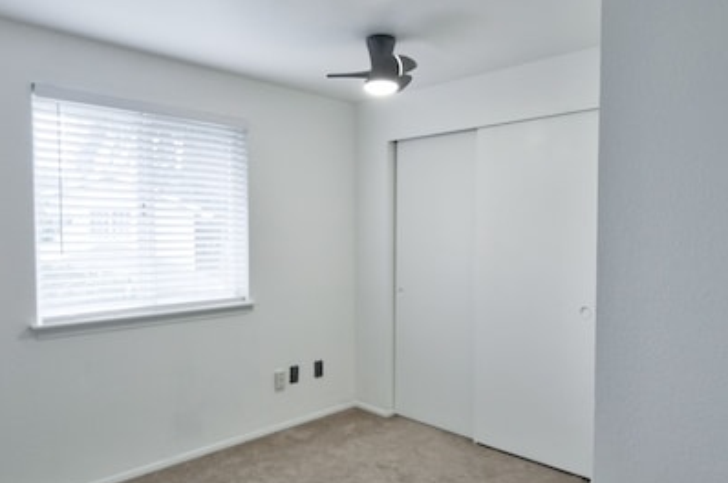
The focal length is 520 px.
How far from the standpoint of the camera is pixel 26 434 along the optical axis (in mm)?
2657

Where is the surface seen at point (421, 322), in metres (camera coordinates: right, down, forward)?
(0.44, 0.61, 3.86)

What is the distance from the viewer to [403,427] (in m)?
3.77

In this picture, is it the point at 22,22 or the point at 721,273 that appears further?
the point at 22,22

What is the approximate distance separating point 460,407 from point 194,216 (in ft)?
7.28

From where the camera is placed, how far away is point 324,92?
3.84 meters

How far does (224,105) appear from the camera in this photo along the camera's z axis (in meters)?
3.38

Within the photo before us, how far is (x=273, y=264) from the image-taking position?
370 cm

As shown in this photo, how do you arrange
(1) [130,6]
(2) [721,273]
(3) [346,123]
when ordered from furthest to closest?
(3) [346,123] → (1) [130,6] → (2) [721,273]

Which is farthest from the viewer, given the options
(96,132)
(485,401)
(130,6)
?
(485,401)

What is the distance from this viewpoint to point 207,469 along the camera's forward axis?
10.2 feet

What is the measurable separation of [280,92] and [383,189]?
104cm

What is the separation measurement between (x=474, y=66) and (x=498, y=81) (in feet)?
0.63

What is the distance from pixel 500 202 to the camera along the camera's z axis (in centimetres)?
332

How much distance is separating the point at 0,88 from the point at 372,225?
247 cm

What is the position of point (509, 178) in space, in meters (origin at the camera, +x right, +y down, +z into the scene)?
(0.93, -0.41, 3.27)

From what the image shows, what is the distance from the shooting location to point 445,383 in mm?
3718

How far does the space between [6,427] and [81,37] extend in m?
2.03

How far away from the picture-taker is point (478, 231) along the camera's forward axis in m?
3.43

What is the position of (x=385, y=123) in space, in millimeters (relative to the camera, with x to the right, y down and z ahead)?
(167, -913, 3964)

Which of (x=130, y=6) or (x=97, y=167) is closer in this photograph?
(x=130, y=6)

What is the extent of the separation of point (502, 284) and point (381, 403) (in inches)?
57.0

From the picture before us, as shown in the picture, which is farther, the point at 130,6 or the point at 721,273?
the point at 130,6
